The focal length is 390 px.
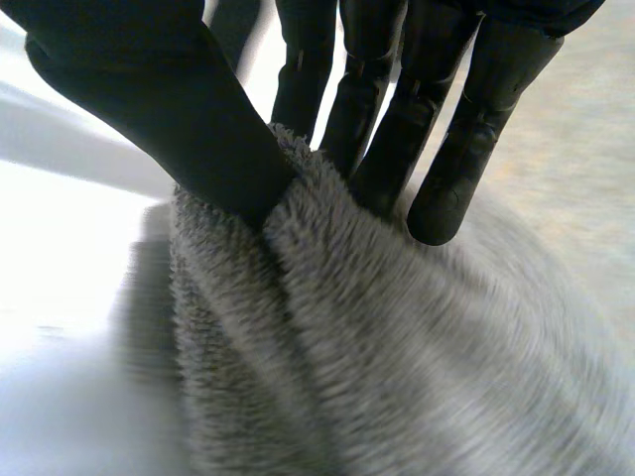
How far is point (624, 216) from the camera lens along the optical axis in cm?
56.5

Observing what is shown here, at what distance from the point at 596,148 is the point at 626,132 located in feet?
0.13

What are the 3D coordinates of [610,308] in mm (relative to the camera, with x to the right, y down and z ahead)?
(425, 106, 555)

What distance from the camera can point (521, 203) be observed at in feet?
2.22

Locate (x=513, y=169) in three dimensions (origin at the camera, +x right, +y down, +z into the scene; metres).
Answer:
(0.358, -0.118, 0.698)

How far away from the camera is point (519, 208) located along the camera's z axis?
2.221ft

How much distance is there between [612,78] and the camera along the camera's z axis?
61.1 cm

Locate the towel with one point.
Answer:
(397, 358)

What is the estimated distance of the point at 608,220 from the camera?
0.58 m

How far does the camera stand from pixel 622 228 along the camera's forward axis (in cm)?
56.4

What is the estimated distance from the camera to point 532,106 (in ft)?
2.28

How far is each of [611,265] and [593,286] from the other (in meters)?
0.04

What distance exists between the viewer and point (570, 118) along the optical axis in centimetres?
64.5
